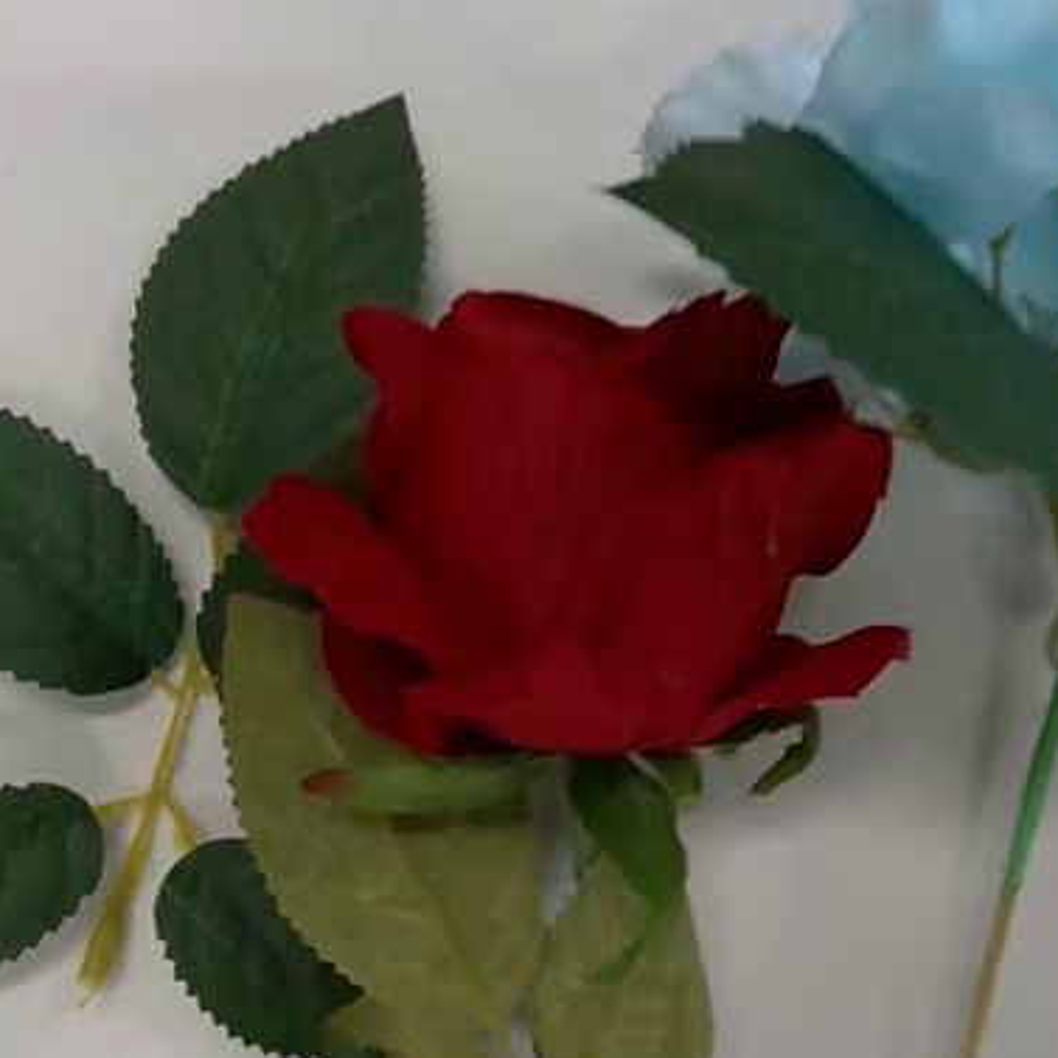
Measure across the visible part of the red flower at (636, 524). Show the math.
Physical span ≈ 8.6 cm
Edge pixels: (245, 524), (865, 524)
Span in the image = 865 - 245 = 620 px
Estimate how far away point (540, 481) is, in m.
0.132
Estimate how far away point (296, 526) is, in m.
0.139
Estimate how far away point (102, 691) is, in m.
0.170
